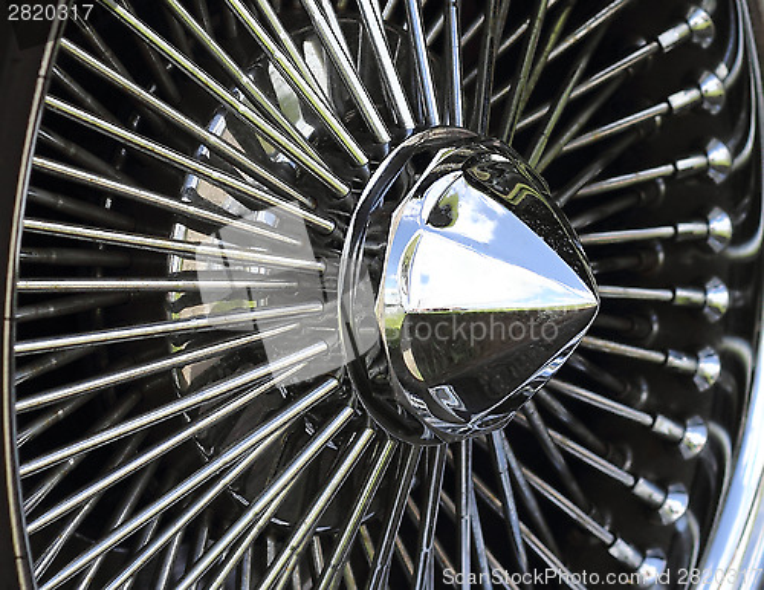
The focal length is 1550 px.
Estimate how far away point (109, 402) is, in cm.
64.4
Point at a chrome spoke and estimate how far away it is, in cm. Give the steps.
Location: (168, 246)
Endpoints: (25, 225), (321, 268)
Apparent span = √((321 - 25)² + (268 - 225)²) = 299 px
Physical span ≈ 10.7 cm
Distance from the camera = focal length × physical span / apparent span = 1550 × 10.7 / 299 = 55.5 cm
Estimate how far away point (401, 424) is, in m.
0.597
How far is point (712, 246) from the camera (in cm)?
74.4
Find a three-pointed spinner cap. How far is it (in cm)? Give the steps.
Location: (479, 294)
Endpoints: (457, 437), (497, 147)
Apparent span = √((497 - 457)² + (437 - 147)²) = 293 px
Physical span ≈ 10.8 cm
Distance from the camera = focal length × physical span / apparent span = 1550 × 10.8 / 293 = 57.1 cm
